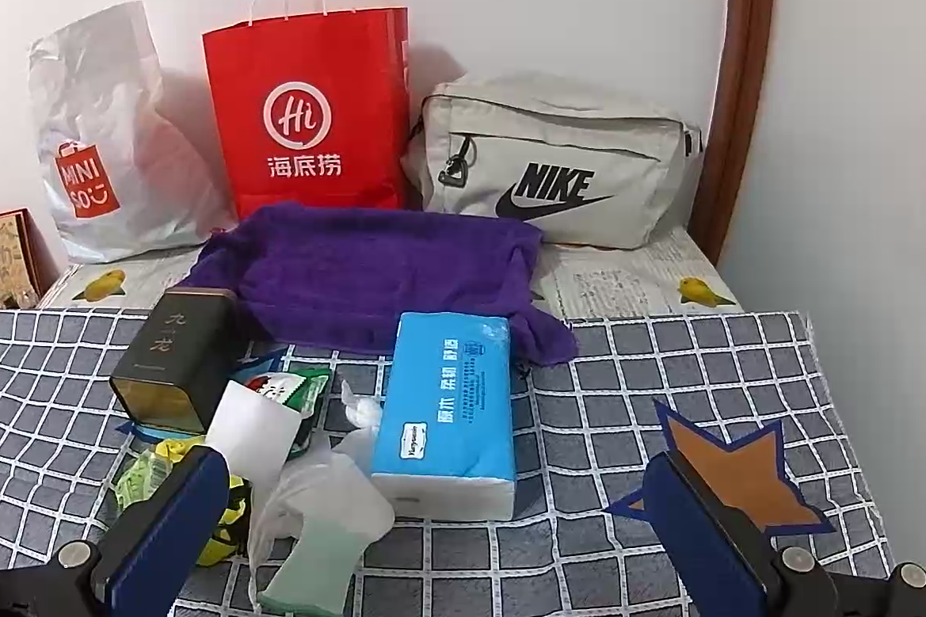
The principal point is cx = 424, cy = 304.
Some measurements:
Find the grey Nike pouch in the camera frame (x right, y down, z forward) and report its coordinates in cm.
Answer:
[18.6, -17.6, 54.7]
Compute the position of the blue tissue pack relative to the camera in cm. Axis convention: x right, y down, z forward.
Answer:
[0.6, 7.8, 30.0]
